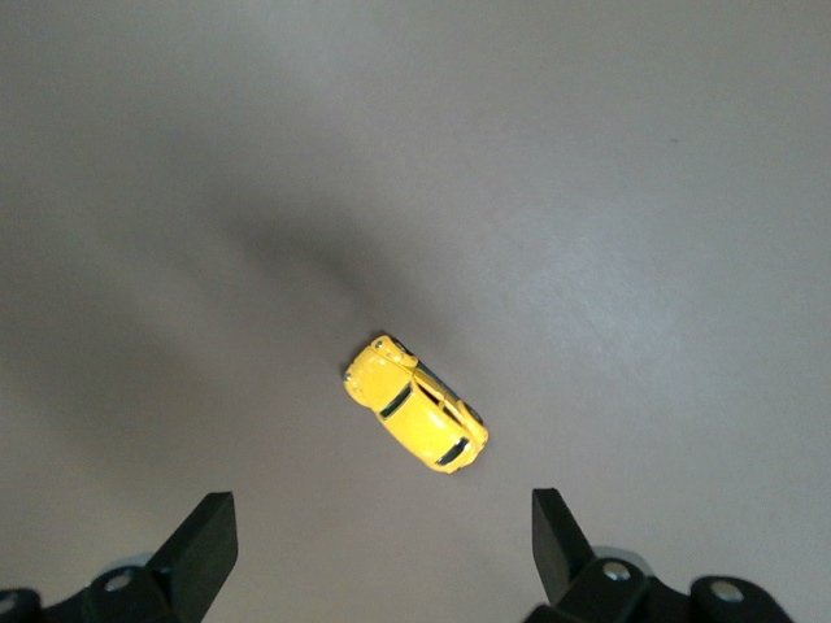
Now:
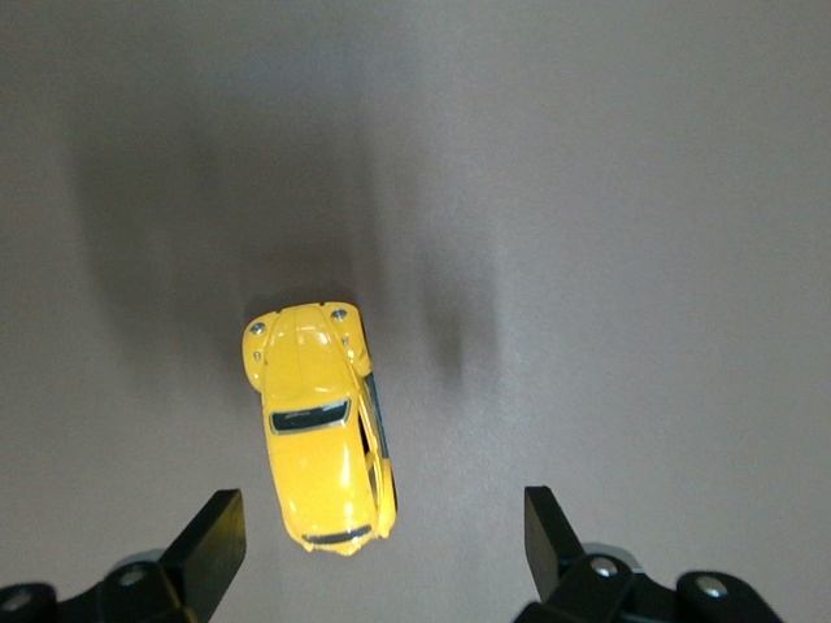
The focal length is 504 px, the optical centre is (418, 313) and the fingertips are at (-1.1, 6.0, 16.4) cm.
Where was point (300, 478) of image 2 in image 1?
[415, 434]
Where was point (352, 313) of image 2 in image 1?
[386, 340]
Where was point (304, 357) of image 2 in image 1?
[377, 376]
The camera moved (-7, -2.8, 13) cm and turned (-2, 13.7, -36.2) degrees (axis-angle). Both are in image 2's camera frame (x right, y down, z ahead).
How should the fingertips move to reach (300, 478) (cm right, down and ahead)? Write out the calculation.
Match in image 1: (415, 434)
Lens distortion: small
With the camera's turn undone = (415, 434) rotated by (2, -13.7, 36.2) degrees = (231, 358)
Shift in y = 358 - 478 = -120 px
Pixels from centre = 358 - 313 = 45 px
Depth = (focal length * move down - pixels from centre * move ahead) / shift = (504 * (-2.8) - 45 * 13) / (-120) = (-1411.2 - 585) / (-120) = -1996.2 / (-120) = 16.6 cm
Right of the camera = (x - centre x) * depth / focal length = (300 - 418) * 16.6 / 504 = -3.9 cm
Down from the camera = (y - centre y) * depth / focal length = (478 - 313) * 16.6 / 504 = 5.4 cm
From the fingertips = (right, down, depth) - fingertips = (-3.9, 5.4, 16.6) - (-1.1, 6.0, 16.4) = (-2.8, -0.6, 0.2) cm
Between the fingers? maybe
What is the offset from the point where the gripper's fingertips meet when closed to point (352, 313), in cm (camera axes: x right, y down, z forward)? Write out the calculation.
Match in image 1: (386, 340)
Lens distortion: small
With the camera's turn undone = (386, 340) rotated by (2, -13.7, 36.2) degrees = (264, 261)
Shift in x = 264 - 352 = -88 px
Pixels from centre = 264 - 418 = -154 px
Depth = (focal length * move right - pixels from centre * move ahead) / shift = (504 * (-7) - (-154) * 13) / (-88) = (-3528 - (-2002)) / (-88) = -1526 / (-88) = 17.3 cm
Right of the camera = (x - centre x) * depth / focal length = (352 - 418) * 17.3 / 504 = -2.3 cm
Down from the camera = (y - centre y) * depth / focal length = (313 - 313) * 17.3 / 504 = 0.0 cm
From the fingertips = (right, down, depth) - fingertips = (-2.3, 0.0, 17.3) - (-1.1, 6.0, 16.4) = (-1.2, -6.0, 0.9) cm
Between the fingers? no
